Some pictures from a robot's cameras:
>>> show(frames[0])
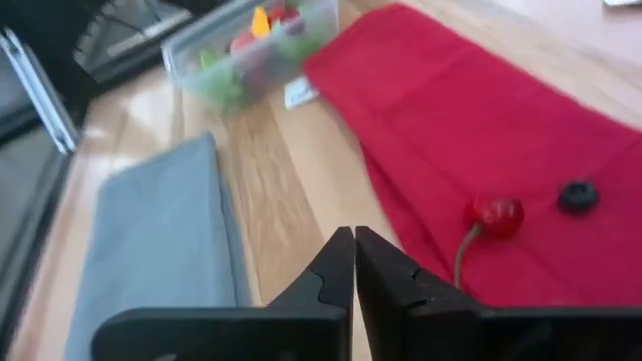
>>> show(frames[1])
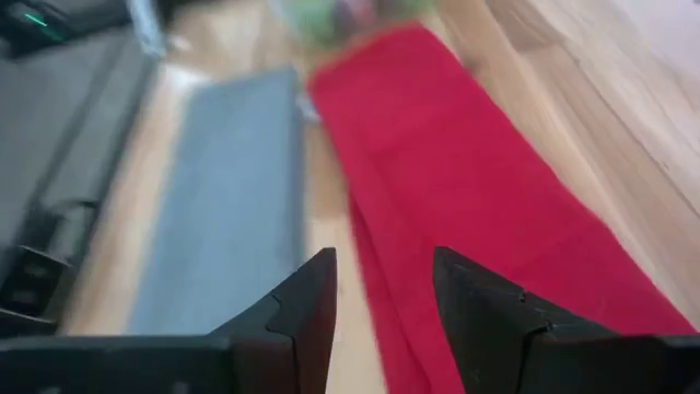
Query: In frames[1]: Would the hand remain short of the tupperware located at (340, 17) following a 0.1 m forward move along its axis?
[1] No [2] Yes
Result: [2]
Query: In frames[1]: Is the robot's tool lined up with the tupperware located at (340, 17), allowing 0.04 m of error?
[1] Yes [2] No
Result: [2]
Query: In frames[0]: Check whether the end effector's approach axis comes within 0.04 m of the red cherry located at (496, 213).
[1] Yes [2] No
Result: [2]
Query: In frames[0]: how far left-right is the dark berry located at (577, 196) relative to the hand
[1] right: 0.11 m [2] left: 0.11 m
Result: [1]
